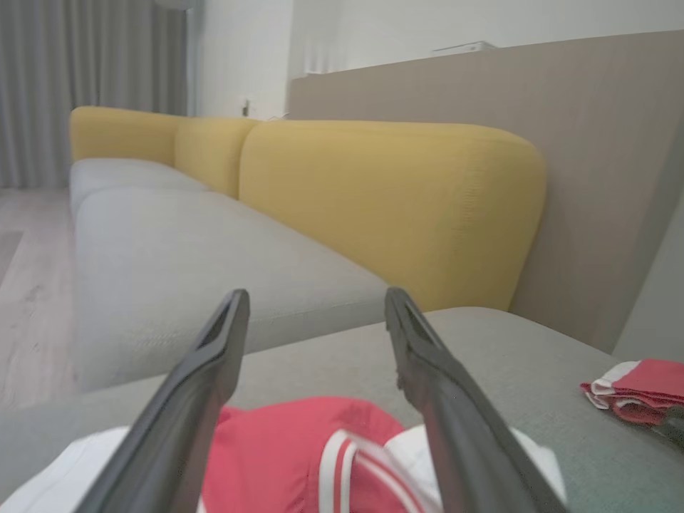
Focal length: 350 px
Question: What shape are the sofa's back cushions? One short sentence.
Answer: They are long, padded blocks with rounded corners.

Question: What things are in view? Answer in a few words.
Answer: Sofa, red and white clothing, folded cloth, curtain, gripper fingers

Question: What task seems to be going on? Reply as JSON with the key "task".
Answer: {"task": "handling or folding clothes on a sofa"}

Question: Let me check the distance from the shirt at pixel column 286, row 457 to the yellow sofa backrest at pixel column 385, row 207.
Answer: 69 centimeters

